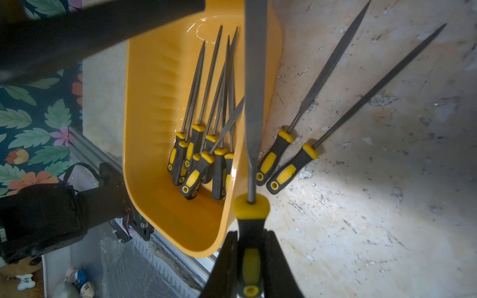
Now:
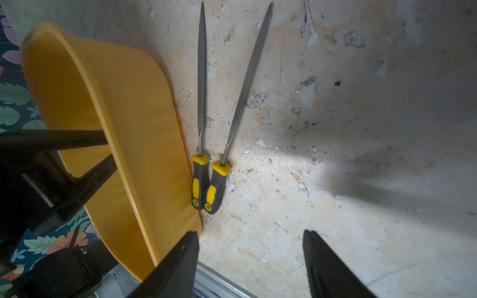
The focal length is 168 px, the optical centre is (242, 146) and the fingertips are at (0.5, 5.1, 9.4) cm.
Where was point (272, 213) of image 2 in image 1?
[346, 210]
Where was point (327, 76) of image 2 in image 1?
[474, 100]
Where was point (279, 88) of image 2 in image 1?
[415, 96]
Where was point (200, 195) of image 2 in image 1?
[269, 171]
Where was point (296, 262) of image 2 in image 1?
[351, 266]
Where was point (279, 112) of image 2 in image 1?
[405, 117]
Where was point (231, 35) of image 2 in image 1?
[383, 36]
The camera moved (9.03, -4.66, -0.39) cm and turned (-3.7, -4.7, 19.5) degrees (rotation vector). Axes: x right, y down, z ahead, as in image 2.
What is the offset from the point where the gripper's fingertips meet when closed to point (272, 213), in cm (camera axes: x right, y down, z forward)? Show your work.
Same point in image 1: (346, 210)
Lens distortion: small
With the camera's turn undone = (346, 210) rotated by (3.7, 4.7, -19.5) degrees = (379, 159)
Parallax in x = 379 - 272 = 107 px
Pixels from centre = 379 - 242 = 137 px
Depth = (focal length × move right - pixels from centre × move ahead) / parallax = (168 × 9.03 - 137 × (-0.39)) / 107 = (1517.04 - (-53.43)) / 107 = 1570.47 / 107 = 14.7 cm
Right of the camera ≈ 2.6 cm
Down from the camera ≈ 5.5 cm
Offset = (right, down, depth) - fingertips = (2.6, 5.5, 14.7) - (0.5, 5.1, 9.4) = (2.1, 0.4, 5.3) cm
Between the fingers? no
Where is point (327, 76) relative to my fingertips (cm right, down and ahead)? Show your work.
Same point in image 1: (474, 100)
Lens distortion: small
With the camera's turn undone = (474, 100) rotated by (3.7, 4.7, -19.5) degrees = (492, -9)
Parallax in x = 492 - 327 = 165 px
Pixels from centre = 492 - 242 = 250 px
Depth = (focal length × move right - pixels from centre × move ahead) / parallax = (168 × 9.03 - 250 × (-0.39)) / 165 = (1517.04 - (-97.5)) / 165 = 1614.54 / 165 = 9.8 cm
Right of the camera ≈ 4.9 cm
Down from the camera ≈ -3.8 cm
Offset = (right, down, depth) - fingertips = (4.9, -3.8, 9.8) - (0.5, 5.1, 9.4) = (4.4, -8.9, 0.4) cm
Between the fingers? no
